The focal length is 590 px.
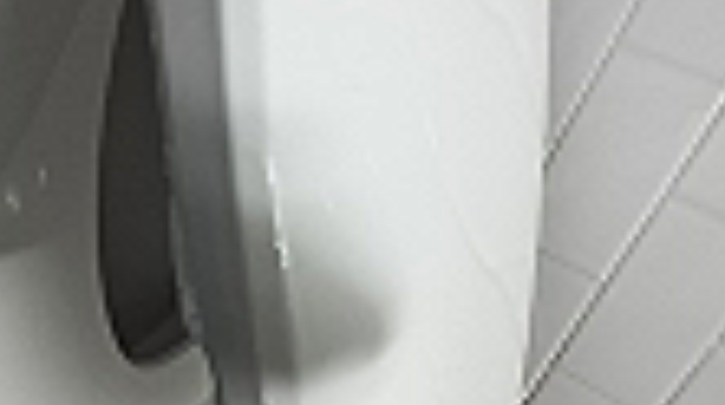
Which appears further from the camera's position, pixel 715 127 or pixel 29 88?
pixel 715 127

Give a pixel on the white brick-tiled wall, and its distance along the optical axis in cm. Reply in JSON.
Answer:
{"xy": [708, 146], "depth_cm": 42.7}

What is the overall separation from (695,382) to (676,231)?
11.3 cm

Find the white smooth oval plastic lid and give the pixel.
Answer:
(382,199)

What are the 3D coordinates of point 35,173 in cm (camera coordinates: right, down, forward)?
(-10.5, -1.0, 18.0)

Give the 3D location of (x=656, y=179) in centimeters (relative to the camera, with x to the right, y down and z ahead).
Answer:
(20.9, -1.6, 44.1)

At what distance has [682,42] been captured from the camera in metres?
0.424

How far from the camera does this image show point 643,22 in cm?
43.0

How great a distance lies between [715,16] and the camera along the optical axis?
16.33 inches

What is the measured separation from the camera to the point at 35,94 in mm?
168

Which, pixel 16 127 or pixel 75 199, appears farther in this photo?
pixel 75 199

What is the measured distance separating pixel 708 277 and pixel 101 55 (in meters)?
0.425

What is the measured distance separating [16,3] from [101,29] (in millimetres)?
31

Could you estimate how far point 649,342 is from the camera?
0.455m

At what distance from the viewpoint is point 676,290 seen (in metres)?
0.444

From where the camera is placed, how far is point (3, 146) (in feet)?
0.543

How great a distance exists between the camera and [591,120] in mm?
452

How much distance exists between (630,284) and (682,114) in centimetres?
12.7
